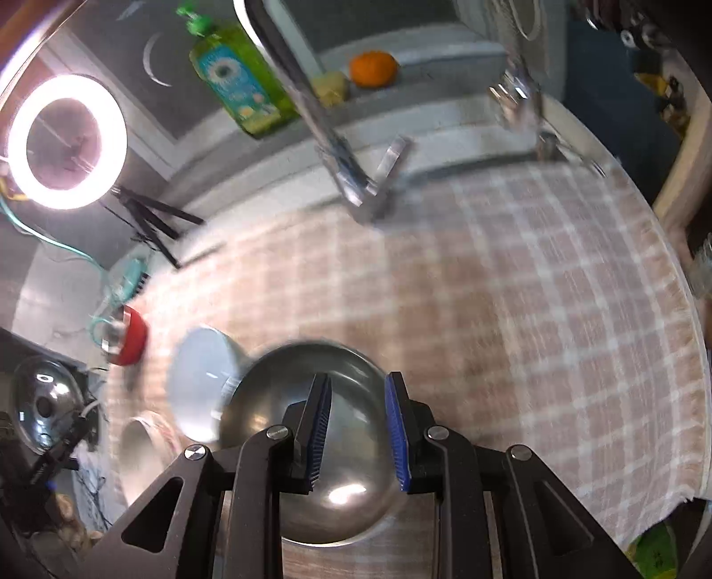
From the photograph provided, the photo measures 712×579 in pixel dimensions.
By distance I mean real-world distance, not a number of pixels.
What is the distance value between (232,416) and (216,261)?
26.9cm

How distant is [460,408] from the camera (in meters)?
0.20

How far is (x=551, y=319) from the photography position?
19.1 centimetres

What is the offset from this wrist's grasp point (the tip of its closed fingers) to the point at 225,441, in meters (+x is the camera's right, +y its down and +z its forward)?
(-0.092, 0.055, 0.030)

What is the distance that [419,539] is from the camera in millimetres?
165

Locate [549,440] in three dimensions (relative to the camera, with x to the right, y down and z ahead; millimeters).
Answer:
(152, 104, 160)

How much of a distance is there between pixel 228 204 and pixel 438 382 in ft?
1.58

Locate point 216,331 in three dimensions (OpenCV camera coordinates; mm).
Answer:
(-124, 19, 220)

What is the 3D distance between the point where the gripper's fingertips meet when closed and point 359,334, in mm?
118

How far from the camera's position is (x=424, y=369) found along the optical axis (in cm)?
21.7

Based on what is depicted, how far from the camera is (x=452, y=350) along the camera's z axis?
21.4 cm

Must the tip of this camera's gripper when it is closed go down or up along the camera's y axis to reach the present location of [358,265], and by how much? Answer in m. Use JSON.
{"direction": "up", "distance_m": 0.080}

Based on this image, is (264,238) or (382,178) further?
(264,238)

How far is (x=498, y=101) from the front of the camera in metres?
0.17

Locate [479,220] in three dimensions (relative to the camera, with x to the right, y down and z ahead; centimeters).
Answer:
(12.2, -8.9, 24.5)

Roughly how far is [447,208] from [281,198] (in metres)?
0.28

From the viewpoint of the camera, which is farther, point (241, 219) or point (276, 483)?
point (241, 219)

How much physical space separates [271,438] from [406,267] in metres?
0.21

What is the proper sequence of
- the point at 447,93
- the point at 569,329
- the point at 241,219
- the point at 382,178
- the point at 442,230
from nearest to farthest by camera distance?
the point at 569,329, the point at 382,178, the point at 442,230, the point at 447,93, the point at 241,219

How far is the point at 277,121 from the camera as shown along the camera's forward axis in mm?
340

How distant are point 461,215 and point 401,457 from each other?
24.6 centimetres

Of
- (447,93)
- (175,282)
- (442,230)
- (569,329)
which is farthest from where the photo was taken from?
(175,282)

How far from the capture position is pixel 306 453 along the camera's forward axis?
0.07 metres

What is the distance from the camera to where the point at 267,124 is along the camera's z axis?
338 millimetres

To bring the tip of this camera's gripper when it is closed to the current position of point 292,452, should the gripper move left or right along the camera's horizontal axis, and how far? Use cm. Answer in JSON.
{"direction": "left", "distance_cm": 2.1}

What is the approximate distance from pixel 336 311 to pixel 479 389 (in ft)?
0.48

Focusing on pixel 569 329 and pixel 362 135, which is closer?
pixel 569 329
